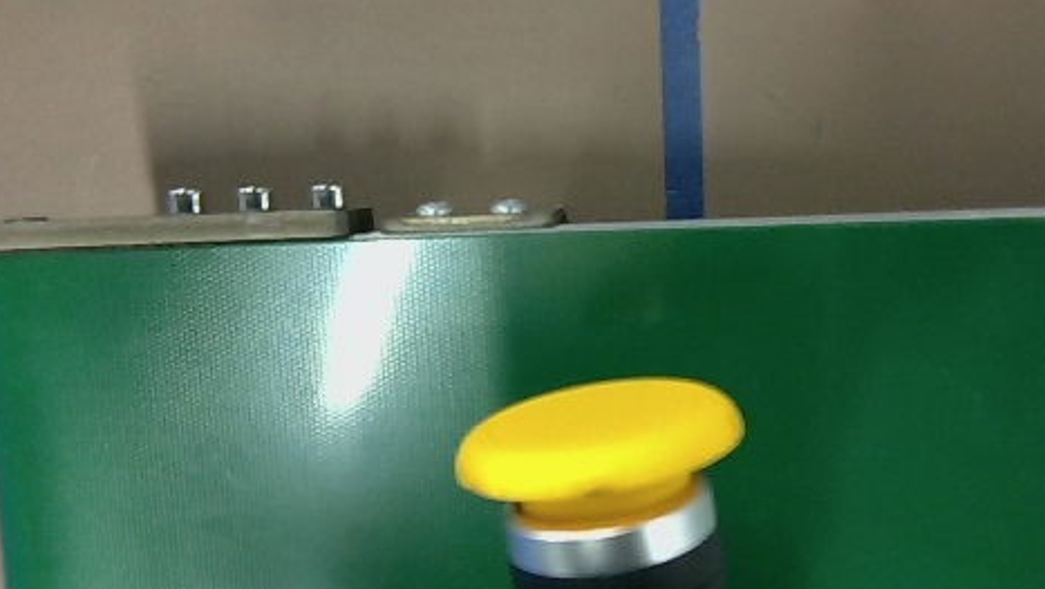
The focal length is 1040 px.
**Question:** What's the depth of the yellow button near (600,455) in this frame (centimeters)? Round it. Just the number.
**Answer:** 14

